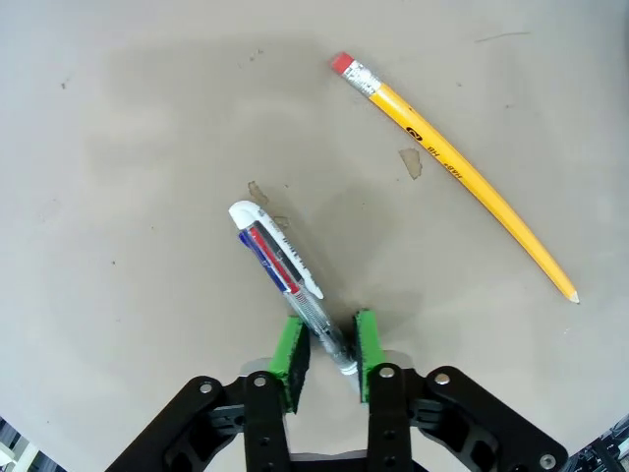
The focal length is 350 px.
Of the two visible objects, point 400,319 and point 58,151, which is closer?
point 58,151

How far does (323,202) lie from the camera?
0.131 m

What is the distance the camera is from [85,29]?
0.299 ft

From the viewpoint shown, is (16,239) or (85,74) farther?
(16,239)

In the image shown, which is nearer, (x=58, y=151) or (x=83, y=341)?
(x=58, y=151)

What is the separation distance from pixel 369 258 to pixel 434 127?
0.190 ft

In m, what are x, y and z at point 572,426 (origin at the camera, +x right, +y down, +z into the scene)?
(0.231, 0.159, 0.241)

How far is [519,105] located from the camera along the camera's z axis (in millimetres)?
118

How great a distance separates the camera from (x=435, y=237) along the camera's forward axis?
141 mm

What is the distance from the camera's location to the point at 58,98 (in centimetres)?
10.1

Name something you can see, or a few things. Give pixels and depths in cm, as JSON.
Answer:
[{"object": "white-silver ballpoint pen", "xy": [285, 265], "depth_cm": 13.4}, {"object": "yellow pencil", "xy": [457, 172], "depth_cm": 12.3}]

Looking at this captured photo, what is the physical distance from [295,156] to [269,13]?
0.171 feet

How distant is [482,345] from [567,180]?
96 mm

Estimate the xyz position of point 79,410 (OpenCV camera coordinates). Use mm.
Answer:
(-160, 104, 179)

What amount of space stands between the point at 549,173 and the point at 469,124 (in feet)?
0.158

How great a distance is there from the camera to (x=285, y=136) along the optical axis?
11.9 cm

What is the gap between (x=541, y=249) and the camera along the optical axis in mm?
143

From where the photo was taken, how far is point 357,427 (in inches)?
7.68
